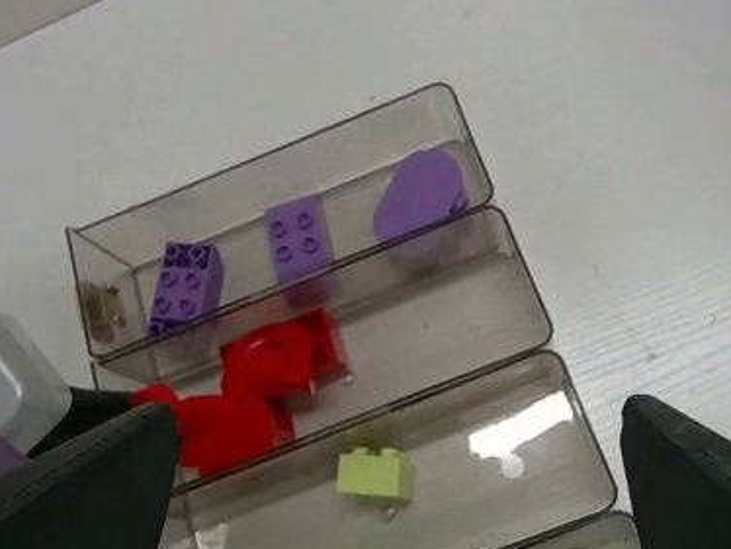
### How much space is there between your fingertips and the purple brick at (296, 223)?
About 31.2cm.

### Is the yellow-green lego at (384, 475) located on the left relative to the gripper in this image? Reply YES or NO.
YES.

### What forward distance along the approach axis separates the fingertips from the yellow-green lego at (384, 475)?
About 10.4cm.

